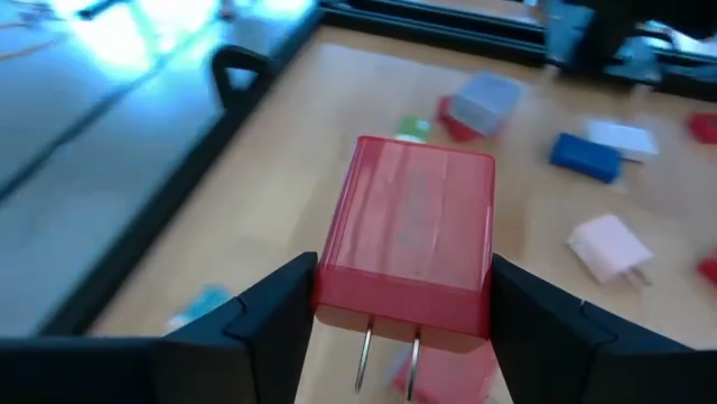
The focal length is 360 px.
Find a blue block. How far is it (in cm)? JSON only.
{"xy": [578, 155], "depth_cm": 34.7}
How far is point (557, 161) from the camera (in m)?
0.35
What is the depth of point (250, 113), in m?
0.38
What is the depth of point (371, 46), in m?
0.48
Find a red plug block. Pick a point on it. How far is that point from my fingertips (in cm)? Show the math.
Where the fingertips would meet: pixel (395, 269), depth ≈ 11.0 cm
Red plug block: pixel (401, 286), depth ≈ 9.3 cm
Ahead = object depth - fingertip depth = 9.3 - 11.0 = -1.7 cm
Right of the fingertips ≈ 0.0 cm
Down from the fingertips ≈ 0.2 cm
Distance = sqrt(ahead^2 + right^2 + down^2) = sqrt((-1.7)^2 + 0.0^2 + 0.2^2) = 1.7 cm
